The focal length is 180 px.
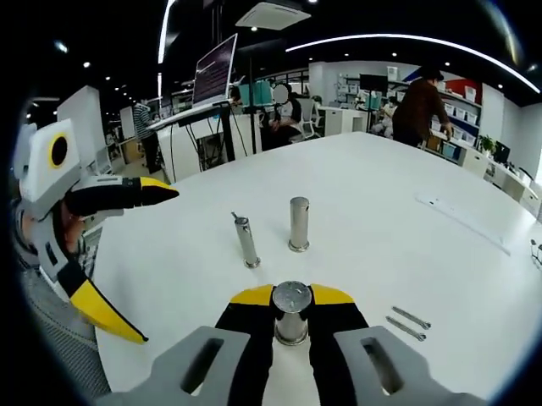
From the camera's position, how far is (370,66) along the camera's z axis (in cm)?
347.3

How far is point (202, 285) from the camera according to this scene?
168 millimetres

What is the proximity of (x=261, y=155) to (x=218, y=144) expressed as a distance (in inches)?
78.23

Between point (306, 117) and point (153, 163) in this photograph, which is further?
point (153, 163)

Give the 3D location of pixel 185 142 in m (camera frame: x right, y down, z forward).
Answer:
(-1.010, -0.675, 1.596)

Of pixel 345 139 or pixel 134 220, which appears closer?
pixel 134 220

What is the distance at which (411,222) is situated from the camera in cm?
23.7

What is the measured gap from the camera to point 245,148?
1.963 metres

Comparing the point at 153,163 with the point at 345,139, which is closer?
the point at 345,139

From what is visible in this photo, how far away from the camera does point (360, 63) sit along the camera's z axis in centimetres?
359.0

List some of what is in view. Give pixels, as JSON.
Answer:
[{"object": "white power strip", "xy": [461, 218]}]

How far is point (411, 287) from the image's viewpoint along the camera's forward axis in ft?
0.478

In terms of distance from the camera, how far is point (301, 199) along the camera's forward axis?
0.183 metres

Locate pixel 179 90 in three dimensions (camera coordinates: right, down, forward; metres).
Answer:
(-2.751, -3.147, 3.511)

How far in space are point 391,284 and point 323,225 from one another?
0.125 m

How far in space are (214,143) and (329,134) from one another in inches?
84.10

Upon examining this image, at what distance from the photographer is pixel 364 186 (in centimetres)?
34.0

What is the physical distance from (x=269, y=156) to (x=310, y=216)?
29.6 centimetres
